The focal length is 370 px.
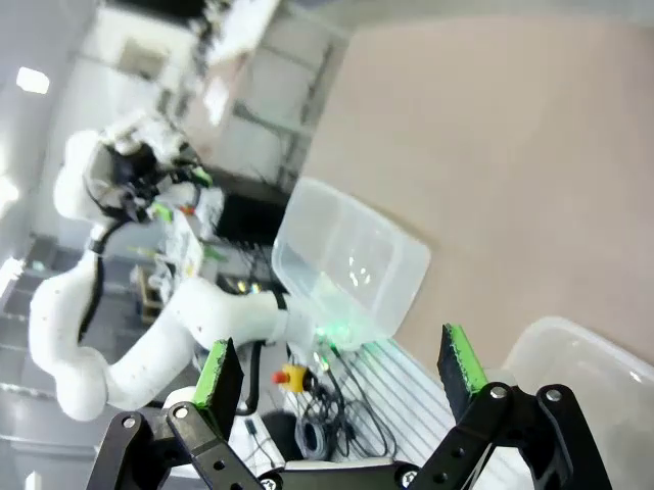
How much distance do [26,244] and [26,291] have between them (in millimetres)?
1038

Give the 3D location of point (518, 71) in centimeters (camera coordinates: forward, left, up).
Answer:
(46.5, -29.1, 27.6)

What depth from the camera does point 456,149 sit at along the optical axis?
554mm

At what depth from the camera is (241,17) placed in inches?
79.85

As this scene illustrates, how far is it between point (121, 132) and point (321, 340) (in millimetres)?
635

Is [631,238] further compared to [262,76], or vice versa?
[262,76]

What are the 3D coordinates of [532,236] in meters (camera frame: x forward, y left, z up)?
(0.430, -0.266, 0.022)

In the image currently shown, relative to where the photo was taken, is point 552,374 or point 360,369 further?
point 360,369

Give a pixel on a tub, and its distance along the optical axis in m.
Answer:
(353, 260), 0.719 m

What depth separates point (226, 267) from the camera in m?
2.54

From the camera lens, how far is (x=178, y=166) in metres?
0.59

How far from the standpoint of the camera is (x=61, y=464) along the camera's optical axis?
2.22 meters

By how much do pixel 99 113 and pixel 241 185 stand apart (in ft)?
11.47

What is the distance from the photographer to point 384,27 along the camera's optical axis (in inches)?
29.84

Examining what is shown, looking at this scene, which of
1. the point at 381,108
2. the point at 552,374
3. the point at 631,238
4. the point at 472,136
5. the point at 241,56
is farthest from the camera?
the point at 241,56

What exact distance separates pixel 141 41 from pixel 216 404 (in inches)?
201.34

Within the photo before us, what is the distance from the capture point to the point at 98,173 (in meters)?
0.55

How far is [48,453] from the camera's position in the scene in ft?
7.27
